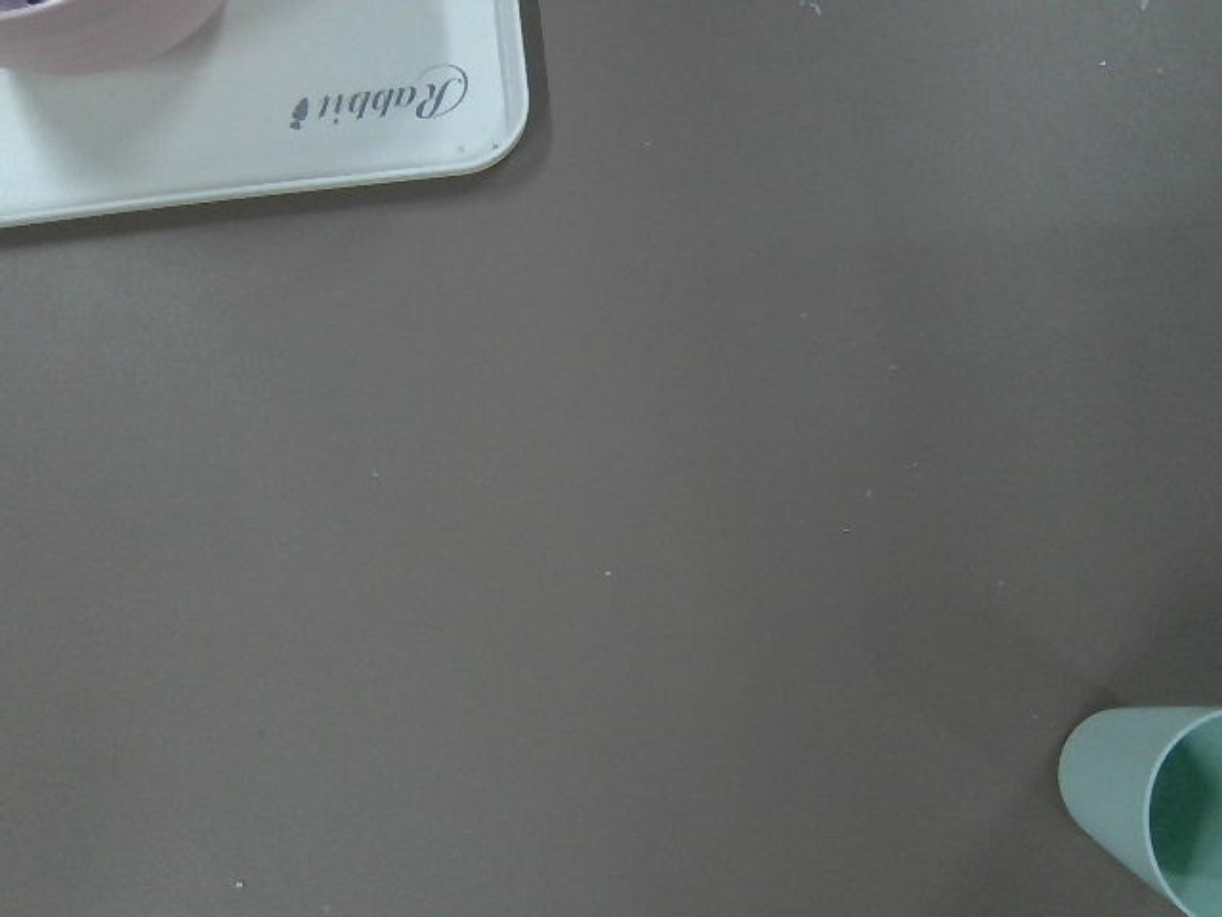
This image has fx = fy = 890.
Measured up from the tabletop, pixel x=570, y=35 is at 0.0 centimeters.
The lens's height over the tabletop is 39.6 centimeters.
